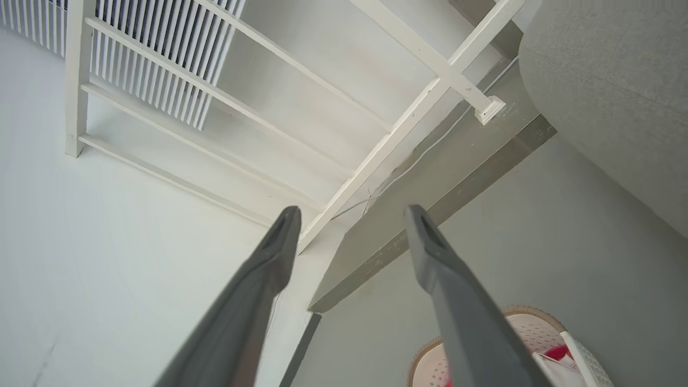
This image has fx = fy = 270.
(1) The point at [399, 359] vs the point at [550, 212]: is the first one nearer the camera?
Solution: No.
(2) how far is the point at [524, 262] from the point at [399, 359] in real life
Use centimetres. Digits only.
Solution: 38.8
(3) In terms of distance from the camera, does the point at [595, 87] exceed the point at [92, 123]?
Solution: No.
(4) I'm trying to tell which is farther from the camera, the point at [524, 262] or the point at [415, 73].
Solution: point at [415, 73]
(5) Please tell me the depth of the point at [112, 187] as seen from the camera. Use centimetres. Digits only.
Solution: 85.3
